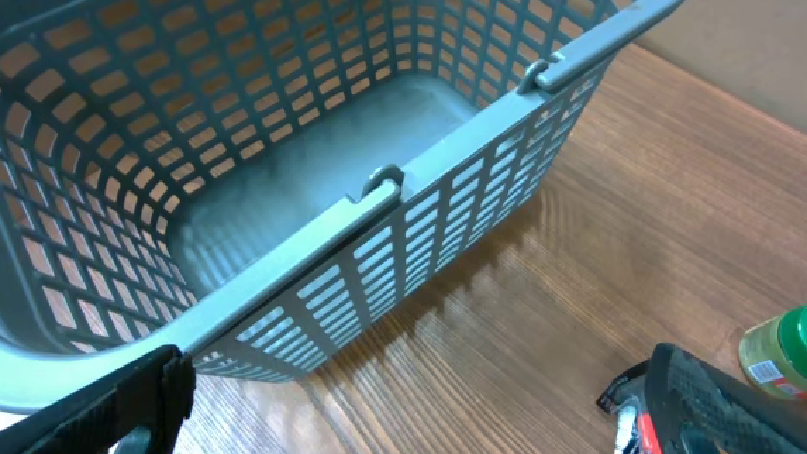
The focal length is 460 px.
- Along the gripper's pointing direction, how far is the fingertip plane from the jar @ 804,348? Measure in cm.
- 19.1cm.
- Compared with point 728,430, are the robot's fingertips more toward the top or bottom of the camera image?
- Top.
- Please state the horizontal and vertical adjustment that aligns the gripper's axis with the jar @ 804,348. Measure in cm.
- Right: 29.4cm, down: 17.5cm.
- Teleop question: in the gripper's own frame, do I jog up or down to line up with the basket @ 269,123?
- Down.
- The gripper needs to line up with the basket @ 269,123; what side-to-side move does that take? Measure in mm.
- Left: 160mm.
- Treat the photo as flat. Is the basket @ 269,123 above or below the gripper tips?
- Above.
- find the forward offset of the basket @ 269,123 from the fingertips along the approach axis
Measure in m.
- 0.406m.
